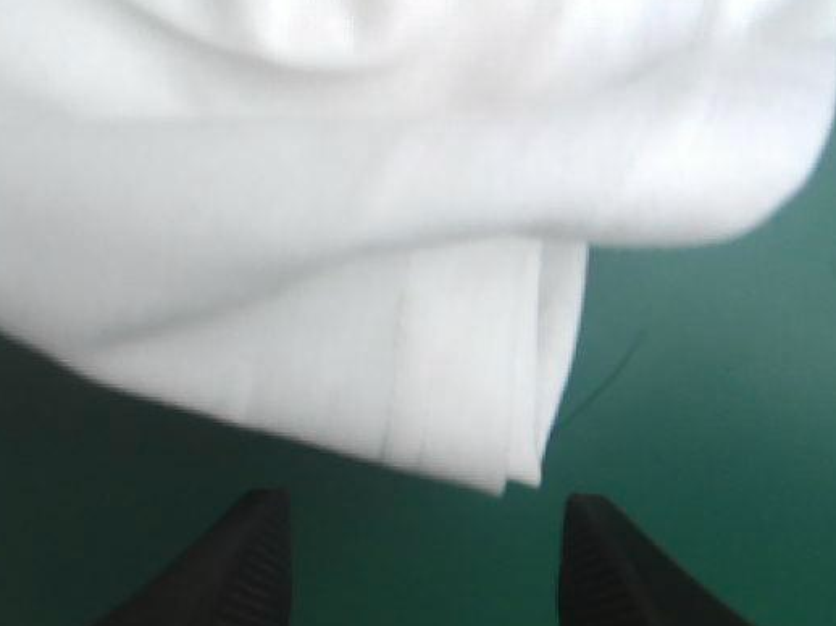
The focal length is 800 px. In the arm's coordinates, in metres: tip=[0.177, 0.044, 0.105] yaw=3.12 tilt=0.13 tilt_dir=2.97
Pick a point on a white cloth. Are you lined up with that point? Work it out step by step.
White cloth: pixel (302, 215)
Where the gripper would land: (402, 443)
Offset right in the picture ≈ -0.017 m
Offset up in the picture ≈ 0.046 m
Picture right, in the arm's axes = (cos(yaw), sin(yaw)) = (cos(3.12), sin(3.12)) = (-1.000, 0.022)
Picture up, in the arm's axes = (-sin(yaw), cos(yaw)) = (-0.022, -1.000)
Move = offset right * picture right + offset up * picture up = -0.017 * (-1.000, 0.022) + 0.046 * (-0.022, -1.000) = (0.016, -0.046) m
Goal = tip + move = (0.177, 0.044) + (0.016, -0.046) = (0.193, -0.002) m
Length of the move = sqrt(0.016^2 + (-0.046)^2) = 0.049 m
Lined up (within 0.02 m)? 0.049 >= 0.02, so no
